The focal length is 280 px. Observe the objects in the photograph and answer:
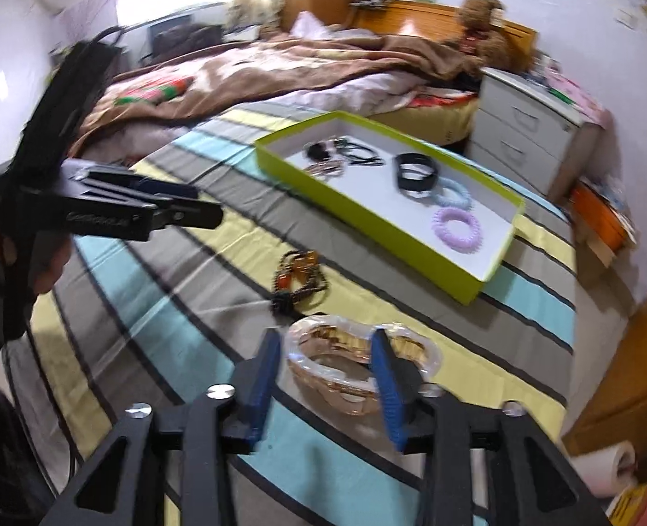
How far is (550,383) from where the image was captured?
0.510 feet

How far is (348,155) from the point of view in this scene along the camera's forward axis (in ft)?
1.052

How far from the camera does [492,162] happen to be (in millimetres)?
873

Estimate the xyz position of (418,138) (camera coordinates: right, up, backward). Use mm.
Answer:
(329, 430, -875)

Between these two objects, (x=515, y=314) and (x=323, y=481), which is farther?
(x=515, y=314)

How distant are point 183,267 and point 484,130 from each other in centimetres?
106.5

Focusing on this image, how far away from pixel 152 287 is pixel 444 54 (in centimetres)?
127.3

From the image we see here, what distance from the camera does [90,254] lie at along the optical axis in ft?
0.765

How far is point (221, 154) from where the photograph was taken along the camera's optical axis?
0.346 metres

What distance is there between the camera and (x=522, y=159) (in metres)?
0.745

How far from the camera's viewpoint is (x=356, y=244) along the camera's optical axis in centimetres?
24.5

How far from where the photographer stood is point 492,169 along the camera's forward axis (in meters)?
0.884

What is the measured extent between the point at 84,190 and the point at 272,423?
17.0 centimetres

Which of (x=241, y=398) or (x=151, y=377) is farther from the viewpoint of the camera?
(x=151, y=377)

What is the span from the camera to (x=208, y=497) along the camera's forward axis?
0.039 meters

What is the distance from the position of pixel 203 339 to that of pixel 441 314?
178 mm

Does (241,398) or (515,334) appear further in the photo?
(515,334)

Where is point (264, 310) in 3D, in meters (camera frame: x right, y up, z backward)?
(-0.043, -0.034, -0.204)

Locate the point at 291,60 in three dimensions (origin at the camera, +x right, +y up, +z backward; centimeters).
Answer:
(-14.5, 92.5, -104.8)

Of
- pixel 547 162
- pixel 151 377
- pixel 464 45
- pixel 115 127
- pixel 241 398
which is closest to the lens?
pixel 241 398

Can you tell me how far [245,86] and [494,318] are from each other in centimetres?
80.6

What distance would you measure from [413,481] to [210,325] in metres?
0.175

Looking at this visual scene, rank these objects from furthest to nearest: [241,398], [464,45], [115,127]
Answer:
[464,45] → [115,127] → [241,398]
